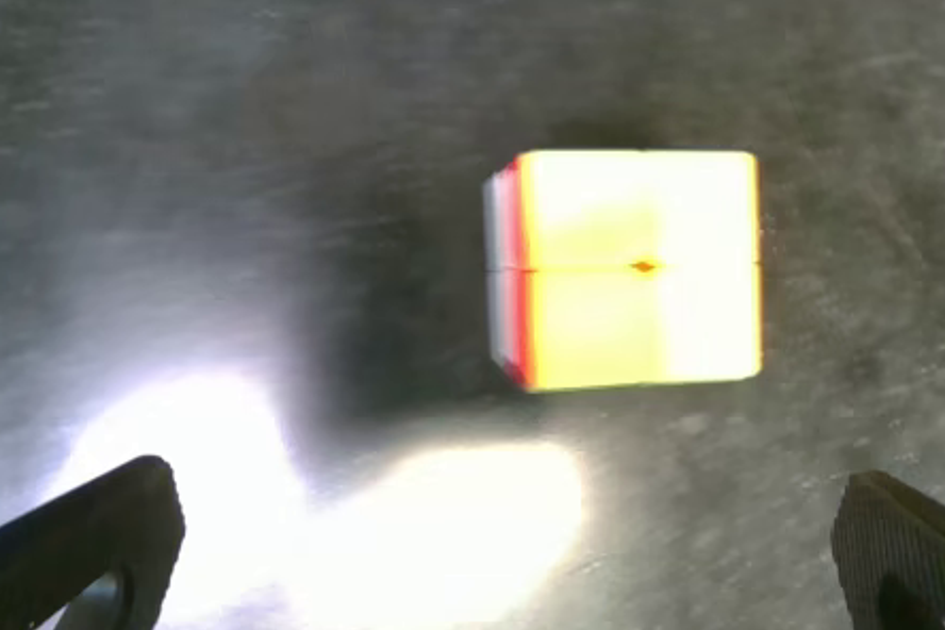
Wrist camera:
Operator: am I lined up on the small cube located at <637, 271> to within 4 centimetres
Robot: Yep.
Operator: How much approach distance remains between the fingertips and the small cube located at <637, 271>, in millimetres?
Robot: About 60 millimetres.
